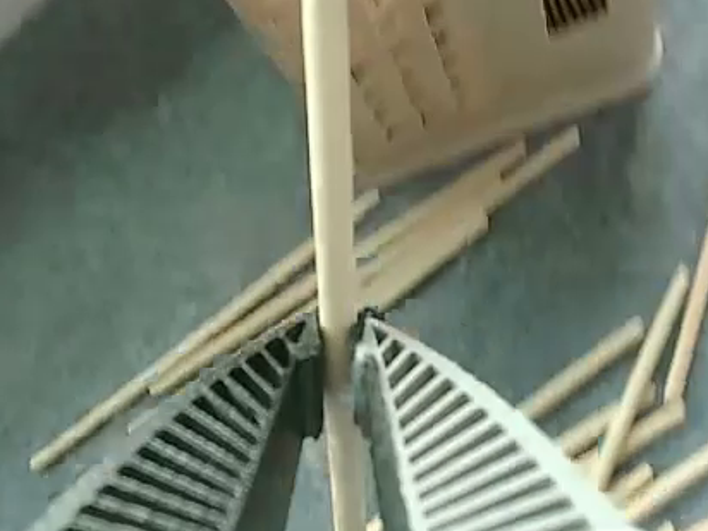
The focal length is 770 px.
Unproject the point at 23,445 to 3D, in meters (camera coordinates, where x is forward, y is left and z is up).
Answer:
(0.359, 0.150, -0.082)

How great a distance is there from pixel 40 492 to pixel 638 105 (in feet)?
1.006

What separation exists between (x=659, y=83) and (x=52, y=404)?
0.303m

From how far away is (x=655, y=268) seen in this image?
302mm

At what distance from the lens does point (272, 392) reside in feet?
0.366

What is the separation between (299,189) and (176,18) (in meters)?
0.132

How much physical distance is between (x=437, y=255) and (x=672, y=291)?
0.301ft

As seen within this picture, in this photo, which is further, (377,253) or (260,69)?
(260,69)

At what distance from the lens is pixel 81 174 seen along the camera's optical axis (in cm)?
39.9

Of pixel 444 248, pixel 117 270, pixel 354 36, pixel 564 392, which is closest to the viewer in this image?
pixel 354 36

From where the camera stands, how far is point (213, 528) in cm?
8.8

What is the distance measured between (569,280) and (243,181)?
0.158 meters

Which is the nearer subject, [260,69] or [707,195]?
[707,195]

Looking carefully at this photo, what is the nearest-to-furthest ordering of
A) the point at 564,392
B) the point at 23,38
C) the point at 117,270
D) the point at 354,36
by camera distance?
the point at 354,36
the point at 564,392
the point at 117,270
the point at 23,38

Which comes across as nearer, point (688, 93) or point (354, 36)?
point (354, 36)

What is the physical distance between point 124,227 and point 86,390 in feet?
0.260

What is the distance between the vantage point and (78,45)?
426 millimetres

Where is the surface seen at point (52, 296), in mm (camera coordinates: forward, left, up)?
(381, 147, -15)

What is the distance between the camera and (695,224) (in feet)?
0.990

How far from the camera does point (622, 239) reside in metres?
0.308

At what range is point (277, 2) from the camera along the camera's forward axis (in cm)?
22.6

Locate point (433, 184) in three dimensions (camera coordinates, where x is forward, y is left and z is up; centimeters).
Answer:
(33.9, -3.5, 3.6)

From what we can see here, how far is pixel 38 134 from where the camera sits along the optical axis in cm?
41.5
